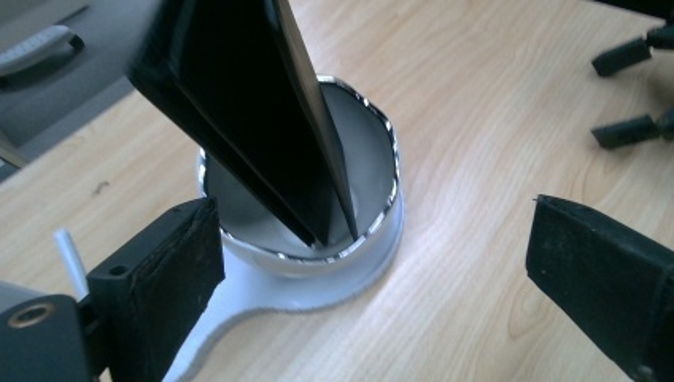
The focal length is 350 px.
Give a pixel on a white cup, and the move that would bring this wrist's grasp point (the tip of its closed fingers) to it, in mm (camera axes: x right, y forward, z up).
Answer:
[374,198], offset (19, 157, 2)

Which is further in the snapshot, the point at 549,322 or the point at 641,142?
the point at 641,142

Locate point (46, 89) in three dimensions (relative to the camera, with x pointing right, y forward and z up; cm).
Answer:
(-112.7, 132.8, 39.3)

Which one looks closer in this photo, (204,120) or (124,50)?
(204,120)

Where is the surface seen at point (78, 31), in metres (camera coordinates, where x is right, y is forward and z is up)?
(-1.143, 1.512, 0.708)

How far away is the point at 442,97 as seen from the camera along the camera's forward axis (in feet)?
1.154

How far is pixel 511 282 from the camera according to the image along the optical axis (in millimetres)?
252

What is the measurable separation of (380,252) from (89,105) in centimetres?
141.5

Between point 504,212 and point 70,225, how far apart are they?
393 millimetres

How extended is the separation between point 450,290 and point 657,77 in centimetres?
30.2

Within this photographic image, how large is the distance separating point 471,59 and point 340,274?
0.278 m

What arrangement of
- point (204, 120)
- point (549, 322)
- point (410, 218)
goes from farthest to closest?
point (410, 218), point (549, 322), point (204, 120)

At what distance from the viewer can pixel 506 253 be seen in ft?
0.864

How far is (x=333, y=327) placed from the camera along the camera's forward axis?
25.1 centimetres

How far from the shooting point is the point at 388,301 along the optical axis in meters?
0.255

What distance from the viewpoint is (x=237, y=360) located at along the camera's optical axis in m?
0.247

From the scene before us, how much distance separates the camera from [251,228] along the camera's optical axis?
0.870 feet

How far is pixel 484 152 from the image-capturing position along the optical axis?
1.026ft
